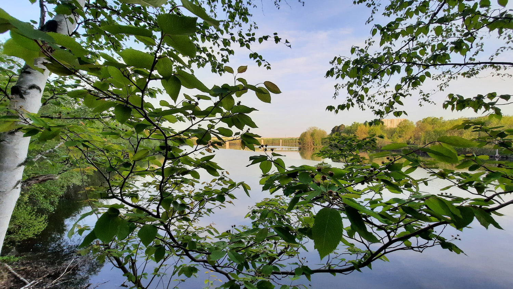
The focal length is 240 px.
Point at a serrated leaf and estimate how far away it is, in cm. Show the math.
Pixel: (327, 231)
Endpoints: (321, 259), (330, 208)
Span in the image = √((330 − 321)² + (259 − 208)²) = 52 px
True span ≈ 8.5 cm
Depth = focal length × true span ÷ span in the image = 240 × 8.5 ÷ 52 = 39.2 cm
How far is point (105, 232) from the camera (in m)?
0.445
